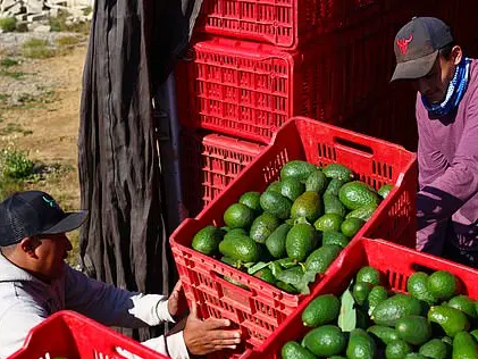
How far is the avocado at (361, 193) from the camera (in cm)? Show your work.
Edges: (338, 196), (378, 196)
True span ~ 17.8 cm
Span in the image = 378 - 338 = 40 px
Focal length ~ 740 px
Depth = focal length * true span / span in the image = 740 * 17.8 / 40 = 329.3 cm
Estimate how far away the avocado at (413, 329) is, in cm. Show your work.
Edges: (395, 330), (432, 330)
True span ~ 12.5 cm
Span in the image = 432 - 395 = 37 px
Depth = focal length * true span / span in the image = 740 * 12.5 / 37 = 250.0 cm
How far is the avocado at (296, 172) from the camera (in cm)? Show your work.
Edges: (282, 167), (315, 169)
True span ~ 15.8 cm
Span in the image = sqrt((315 - 282)**2 + (169 - 167)**2) = 33 px
Depth = focal length * true span / span in the image = 740 * 15.8 / 33 = 354.3 cm
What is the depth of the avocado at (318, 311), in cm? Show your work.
Edges: (302, 312), (339, 312)
True span ~ 13.0 cm
Span in the image = 339 - 302 = 37 px
Depth = focal length * true span / span in the image = 740 * 13.0 / 37 = 260.0 cm
